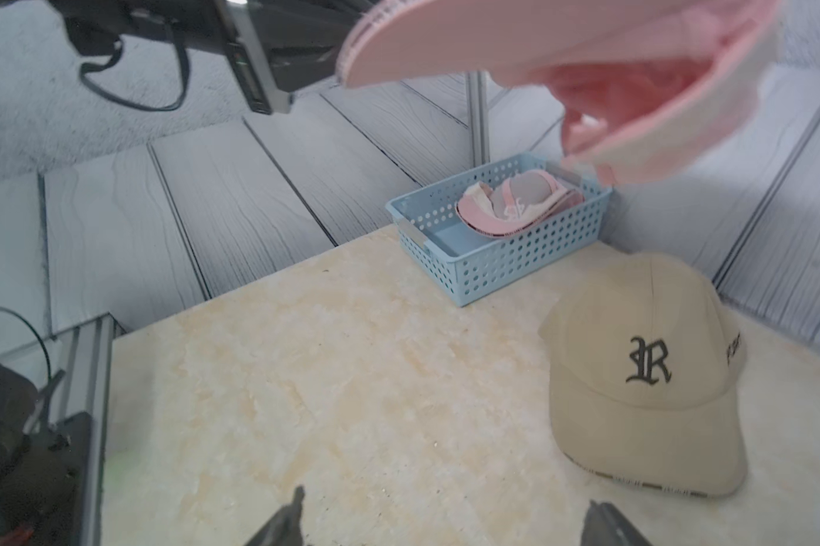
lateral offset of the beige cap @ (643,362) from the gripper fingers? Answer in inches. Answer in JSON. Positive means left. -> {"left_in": -6.9}
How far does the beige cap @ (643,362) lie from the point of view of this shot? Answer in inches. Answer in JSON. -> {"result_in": 14.1}
